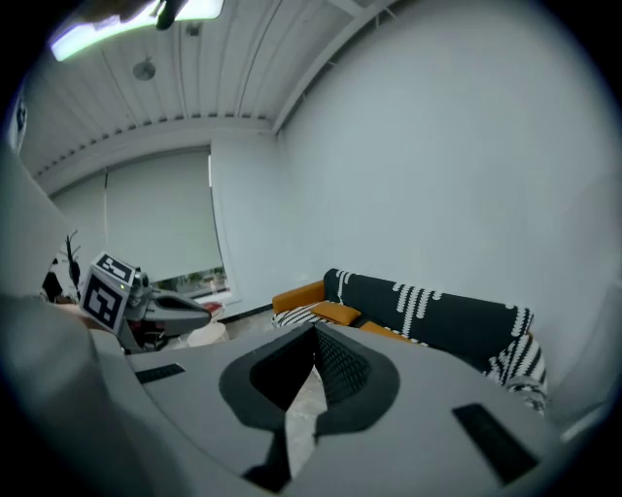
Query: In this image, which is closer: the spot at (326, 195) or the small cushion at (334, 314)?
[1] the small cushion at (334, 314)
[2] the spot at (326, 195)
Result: [1]
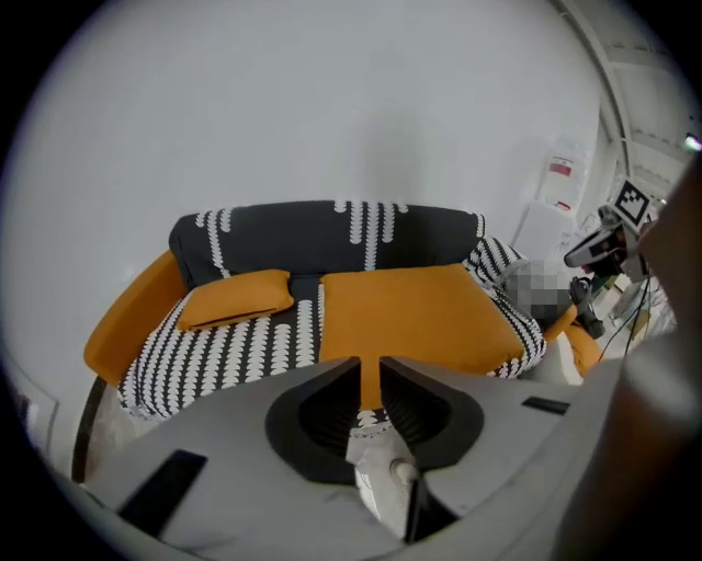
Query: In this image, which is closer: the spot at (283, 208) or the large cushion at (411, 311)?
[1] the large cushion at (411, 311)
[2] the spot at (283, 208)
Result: [1]
